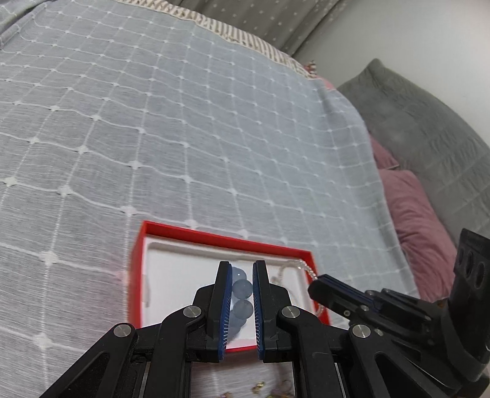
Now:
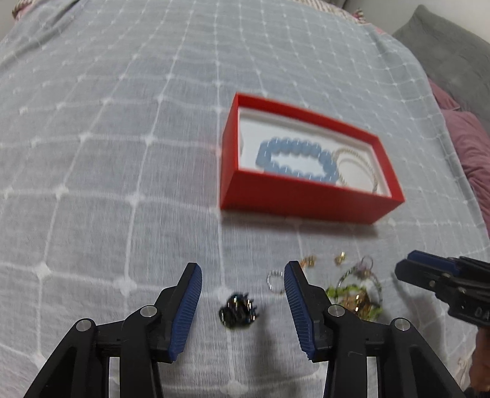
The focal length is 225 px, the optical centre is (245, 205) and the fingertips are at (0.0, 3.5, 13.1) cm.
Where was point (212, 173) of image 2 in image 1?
[118, 309]
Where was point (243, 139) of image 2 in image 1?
[150, 284]
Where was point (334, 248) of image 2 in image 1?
[251, 378]
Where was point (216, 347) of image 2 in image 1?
out of view
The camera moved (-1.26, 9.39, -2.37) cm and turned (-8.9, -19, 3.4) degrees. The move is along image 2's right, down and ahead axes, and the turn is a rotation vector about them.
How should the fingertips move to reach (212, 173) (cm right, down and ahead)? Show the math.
Same point in image 1: (118, 309)
Lens distortion: too large to triangulate
Estimated depth: about 20.7 cm
Right of the camera = (x - centre x) * depth / focal length = (212 - 245) * 20.7 / 225 = -3.0 cm
Down from the camera = (y - centre y) * depth / focal length = (173 - 205) * 20.7 / 225 = -2.9 cm
Offset = (right, down, depth) - fingertips = (-3.0, -2.9, 20.7) - (0.0, 3.5, 13.1) = (-3.0, -6.4, 7.6) cm
Between the fingers? no
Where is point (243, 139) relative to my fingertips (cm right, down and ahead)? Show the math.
Same point in image 1: (150, 284)
Lens distortion: too large to triangulate
Estimated depth: about 18.9 cm
Right of the camera: about -0.1 cm
Down from the camera: about -5.7 cm
Offset = (right, down, depth) - fingertips = (-0.1, -5.7, 18.9) - (0.0, 3.5, 13.1) = (-0.1, -9.2, 5.8) cm
Between the fingers? no
